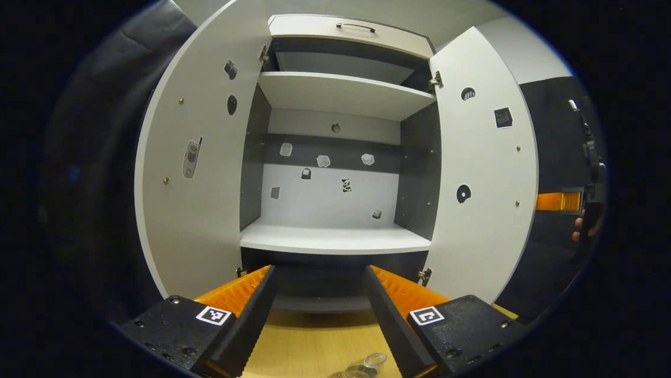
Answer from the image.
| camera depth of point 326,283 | 53.1 cm. |
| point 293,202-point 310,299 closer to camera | Point 310,299. |
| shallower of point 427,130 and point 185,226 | Point 185,226. |
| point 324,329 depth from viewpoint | 41.9 cm. |
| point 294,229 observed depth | 52.5 cm. |
